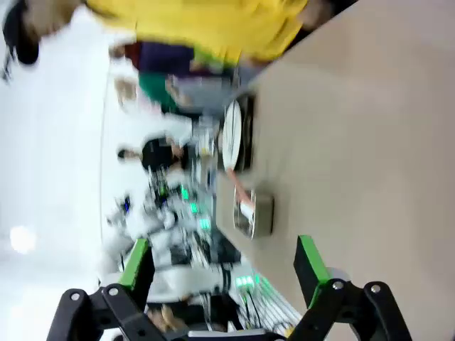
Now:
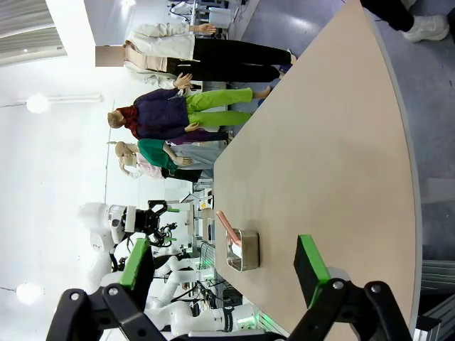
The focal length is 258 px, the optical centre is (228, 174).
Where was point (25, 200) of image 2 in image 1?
[21, 142]
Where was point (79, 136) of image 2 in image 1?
[79, 74]
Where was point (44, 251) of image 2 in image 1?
[39, 194]
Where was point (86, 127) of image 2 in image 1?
[86, 66]
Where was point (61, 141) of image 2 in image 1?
[59, 80]
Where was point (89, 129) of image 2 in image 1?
[88, 68]
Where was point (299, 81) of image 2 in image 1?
[349, 32]
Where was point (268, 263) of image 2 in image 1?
[283, 234]
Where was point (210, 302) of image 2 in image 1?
[204, 252]
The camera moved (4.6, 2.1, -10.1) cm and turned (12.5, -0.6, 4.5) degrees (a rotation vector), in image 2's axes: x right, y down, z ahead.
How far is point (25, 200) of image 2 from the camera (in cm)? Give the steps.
Same point in image 1: (21, 142)
Lens distortion: too large to triangulate
Estimated depth ≈ 393.7 cm
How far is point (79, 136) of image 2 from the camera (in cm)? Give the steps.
Same point in image 1: (79, 74)
Lens distortion: too large to triangulate
Estimated depth ≈ 459.6 cm
